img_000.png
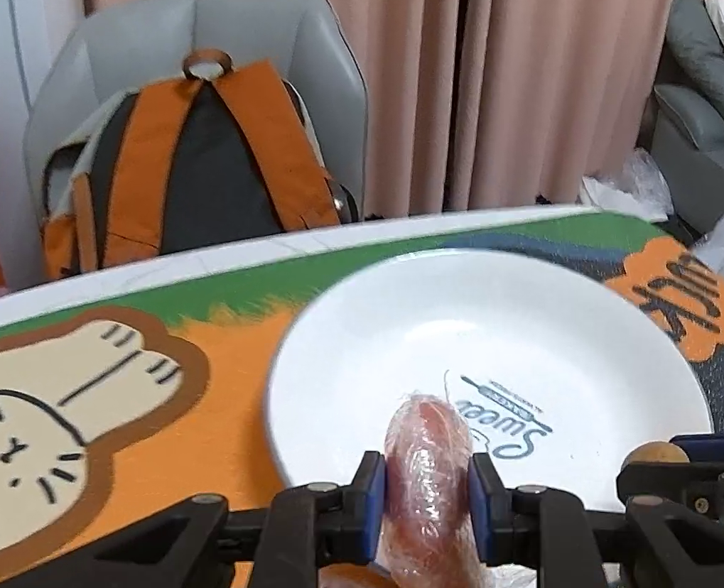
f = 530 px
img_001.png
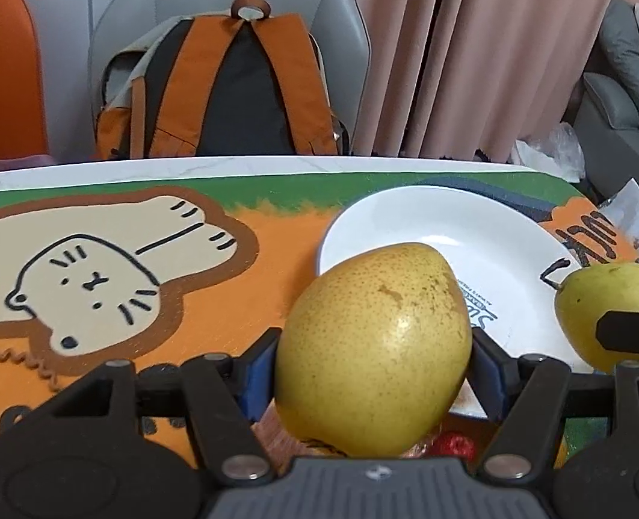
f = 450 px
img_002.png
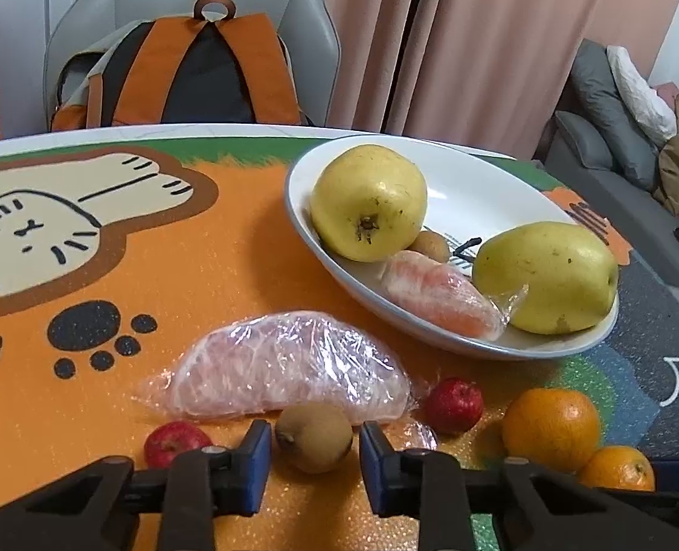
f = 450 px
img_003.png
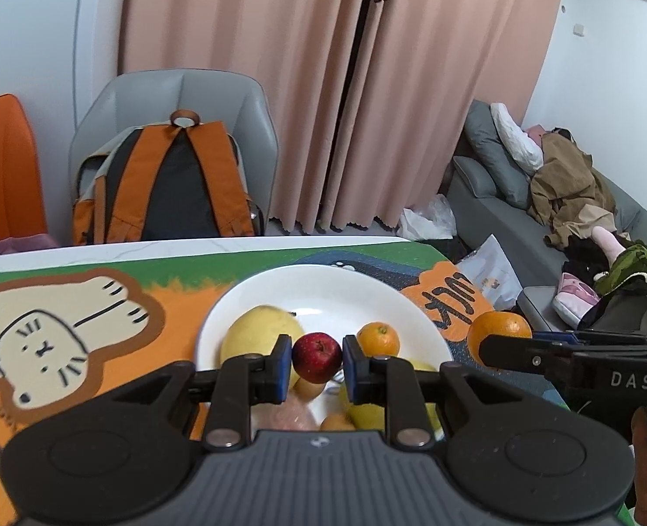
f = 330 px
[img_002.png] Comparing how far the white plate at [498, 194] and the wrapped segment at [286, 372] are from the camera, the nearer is the wrapped segment.
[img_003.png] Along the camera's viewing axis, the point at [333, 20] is one hundred nine centimetres out.
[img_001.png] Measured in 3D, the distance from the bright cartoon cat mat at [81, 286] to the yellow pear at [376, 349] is twenty-six centimetres.
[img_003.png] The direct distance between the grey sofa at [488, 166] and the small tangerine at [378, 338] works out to one hundred eighty-nine centimetres.
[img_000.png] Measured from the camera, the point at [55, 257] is fifty-six centimetres away.
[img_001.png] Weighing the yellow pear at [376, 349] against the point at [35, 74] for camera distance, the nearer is the yellow pear at [376, 349].
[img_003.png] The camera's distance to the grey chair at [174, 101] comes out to sixty-one centimetres.
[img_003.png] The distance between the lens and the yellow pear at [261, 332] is twenty-one centimetres.
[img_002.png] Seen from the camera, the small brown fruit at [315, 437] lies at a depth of fifteen centimetres.
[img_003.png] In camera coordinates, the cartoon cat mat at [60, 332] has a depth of twenty-three centimetres.
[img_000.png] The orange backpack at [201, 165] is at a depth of fifty-seven centimetres.
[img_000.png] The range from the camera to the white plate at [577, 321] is twenty-eight centimetres.
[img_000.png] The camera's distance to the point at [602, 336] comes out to twenty-seven centimetres.
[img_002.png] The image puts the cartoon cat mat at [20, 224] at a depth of twenty-three centimetres.
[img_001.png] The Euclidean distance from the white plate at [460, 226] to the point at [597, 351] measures eighteen centimetres.
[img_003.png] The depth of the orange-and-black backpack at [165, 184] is fifty-three centimetres.
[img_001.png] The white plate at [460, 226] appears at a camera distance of thirty-five centimetres.
